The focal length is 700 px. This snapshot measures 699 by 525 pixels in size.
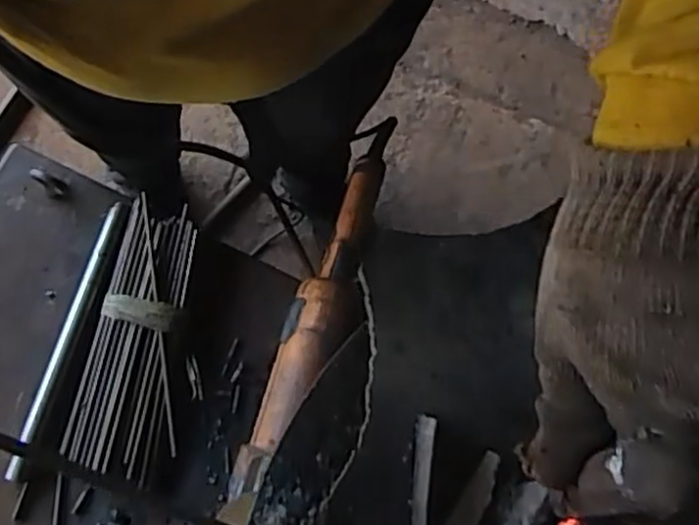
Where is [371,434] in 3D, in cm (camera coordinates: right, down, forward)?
(0.8, 7.7, 34.2)

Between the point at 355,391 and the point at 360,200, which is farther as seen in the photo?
the point at 360,200

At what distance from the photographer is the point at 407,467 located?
343 millimetres

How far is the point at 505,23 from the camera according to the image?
1.371 meters

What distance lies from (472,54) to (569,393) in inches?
46.08

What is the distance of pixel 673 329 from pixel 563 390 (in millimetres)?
49

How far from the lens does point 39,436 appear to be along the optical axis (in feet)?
1.947

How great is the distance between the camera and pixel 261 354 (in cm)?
66.1

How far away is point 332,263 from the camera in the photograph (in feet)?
2.102

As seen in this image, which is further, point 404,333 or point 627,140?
point 404,333

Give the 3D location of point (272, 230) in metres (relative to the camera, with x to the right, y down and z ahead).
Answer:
(-0.135, -0.057, 1.198)

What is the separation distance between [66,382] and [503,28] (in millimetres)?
1096

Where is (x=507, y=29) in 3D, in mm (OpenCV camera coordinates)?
(306, -457, 1371)

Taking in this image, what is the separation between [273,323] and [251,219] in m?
0.557

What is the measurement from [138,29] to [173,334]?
1.332ft

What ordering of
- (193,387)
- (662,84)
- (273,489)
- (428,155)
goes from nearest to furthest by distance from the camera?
(662,84) < (273,489) < (193,387) < (428,155)

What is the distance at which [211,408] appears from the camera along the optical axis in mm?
633

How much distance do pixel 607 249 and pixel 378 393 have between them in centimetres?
13.4

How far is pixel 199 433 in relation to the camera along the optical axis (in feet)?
2.050

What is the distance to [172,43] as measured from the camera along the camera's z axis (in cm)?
25.8

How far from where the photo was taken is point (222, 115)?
1.220m

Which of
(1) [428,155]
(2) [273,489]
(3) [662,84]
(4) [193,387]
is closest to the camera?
(3) [662,84]

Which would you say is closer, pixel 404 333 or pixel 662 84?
pixel 662 84
